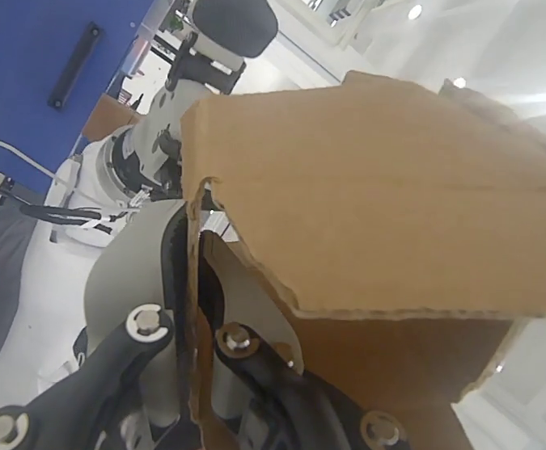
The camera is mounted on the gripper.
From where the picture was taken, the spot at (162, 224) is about 5 inches away.
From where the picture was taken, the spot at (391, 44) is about 265 inches away.
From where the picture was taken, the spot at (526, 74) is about 197 inches away.
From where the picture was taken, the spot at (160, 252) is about 4 inches away.
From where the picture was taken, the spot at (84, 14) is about 21 inches away.
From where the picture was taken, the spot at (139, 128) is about 11 inches away.
